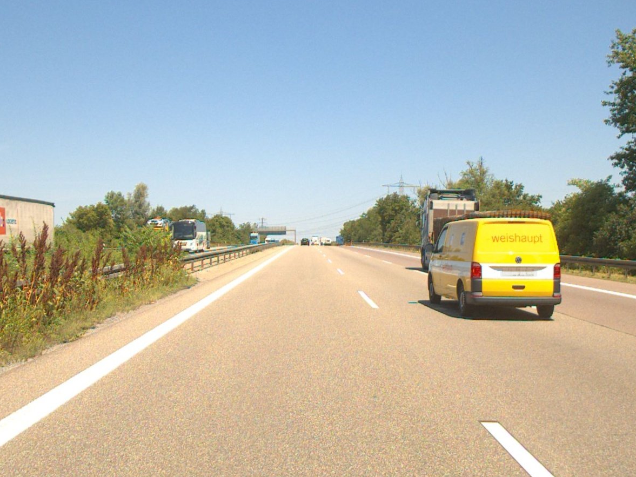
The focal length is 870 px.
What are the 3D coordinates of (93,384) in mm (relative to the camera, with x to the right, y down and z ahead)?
(-2291, 1417, 8863)

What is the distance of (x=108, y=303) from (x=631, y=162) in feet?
117

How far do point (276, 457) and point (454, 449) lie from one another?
1.31m

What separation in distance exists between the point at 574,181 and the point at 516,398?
143 feet

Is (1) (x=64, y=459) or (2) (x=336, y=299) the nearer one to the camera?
(1) (x=64, y=459)

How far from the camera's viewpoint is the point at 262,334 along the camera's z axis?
13.7 m

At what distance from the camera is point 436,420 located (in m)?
7.35

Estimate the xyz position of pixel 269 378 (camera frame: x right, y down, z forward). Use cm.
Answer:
(-53, 146, 951)

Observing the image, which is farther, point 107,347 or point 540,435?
point 107,347

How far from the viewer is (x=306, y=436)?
672 centimetres

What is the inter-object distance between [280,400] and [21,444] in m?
2.59

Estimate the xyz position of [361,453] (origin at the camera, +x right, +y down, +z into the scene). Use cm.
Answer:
(31, 145, 621)

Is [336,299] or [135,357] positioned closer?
[135,357]

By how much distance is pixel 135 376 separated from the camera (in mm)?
9489

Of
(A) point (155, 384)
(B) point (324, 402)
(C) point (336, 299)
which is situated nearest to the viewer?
(B) point (324, 402)

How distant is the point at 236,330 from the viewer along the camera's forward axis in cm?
1430

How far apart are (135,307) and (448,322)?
713 cm

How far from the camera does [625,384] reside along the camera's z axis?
30.8 feet

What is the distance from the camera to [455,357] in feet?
36.9

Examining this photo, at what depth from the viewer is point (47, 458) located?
19.5 feet

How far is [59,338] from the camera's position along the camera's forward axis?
12.7 meters

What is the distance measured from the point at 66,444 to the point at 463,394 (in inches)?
157

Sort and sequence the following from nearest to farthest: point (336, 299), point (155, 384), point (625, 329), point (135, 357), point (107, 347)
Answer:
1. point (155, 384)
2. point (135, 357)
3. point (107, 347)
4. point (625, 329)
5. point (336, 299)
